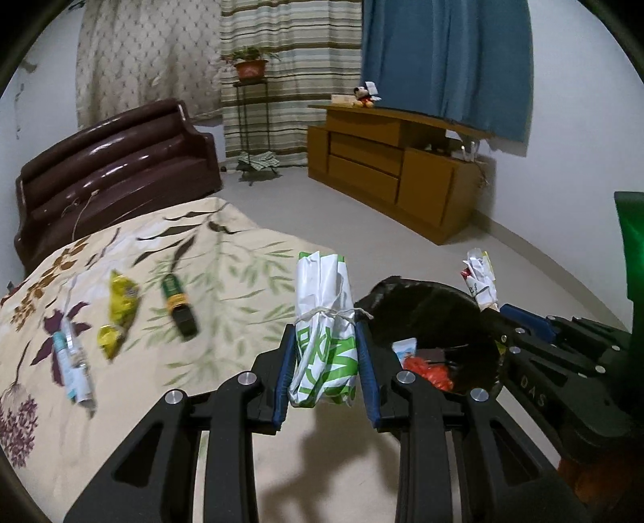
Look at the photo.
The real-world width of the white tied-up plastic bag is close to 2.7 cm.
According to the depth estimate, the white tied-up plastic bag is 9.9 cm from the camera.
